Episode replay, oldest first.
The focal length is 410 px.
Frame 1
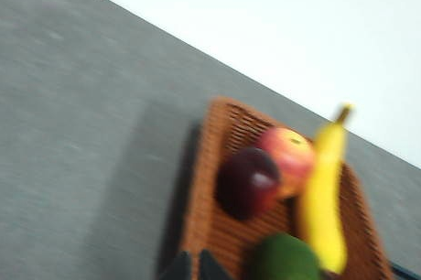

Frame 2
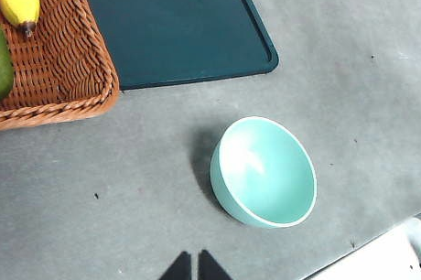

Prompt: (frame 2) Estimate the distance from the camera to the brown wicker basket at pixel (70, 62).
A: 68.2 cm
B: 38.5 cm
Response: B

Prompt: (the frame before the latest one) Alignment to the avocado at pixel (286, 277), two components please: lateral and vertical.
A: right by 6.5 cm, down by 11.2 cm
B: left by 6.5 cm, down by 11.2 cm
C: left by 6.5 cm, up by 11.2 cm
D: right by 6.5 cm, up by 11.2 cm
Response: A

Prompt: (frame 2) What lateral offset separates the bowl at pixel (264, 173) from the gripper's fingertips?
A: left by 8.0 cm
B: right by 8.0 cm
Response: B

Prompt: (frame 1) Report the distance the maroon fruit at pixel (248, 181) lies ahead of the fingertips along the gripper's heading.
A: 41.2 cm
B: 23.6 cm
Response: B

